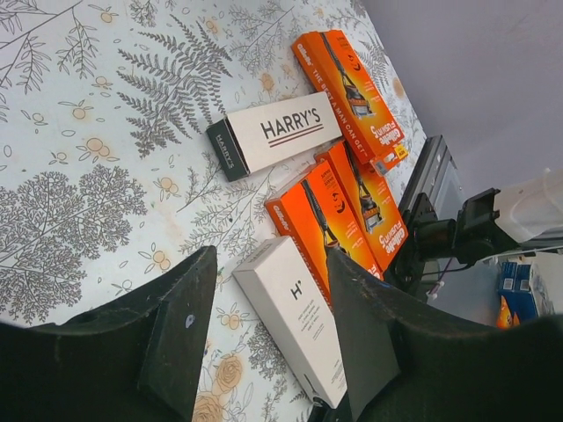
Camera-to-point <465, 290> range? 70.9 cm.
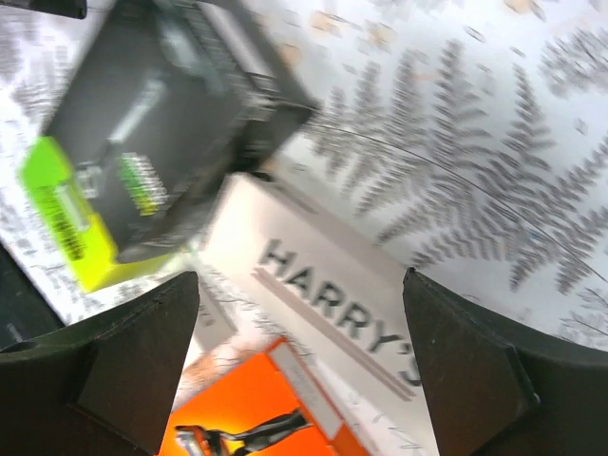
Camera-to-point <376, 171> range? 19.0 cm.
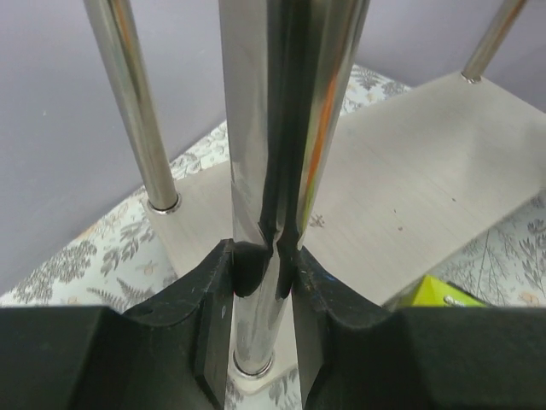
Camera-to-point <258, 102> range? 6.9 cm.
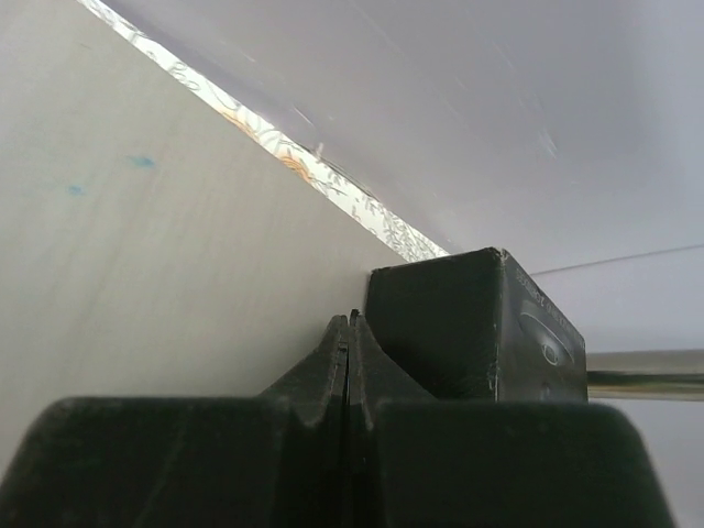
Camera-to-point <446, 191> range? 31.1 cm.
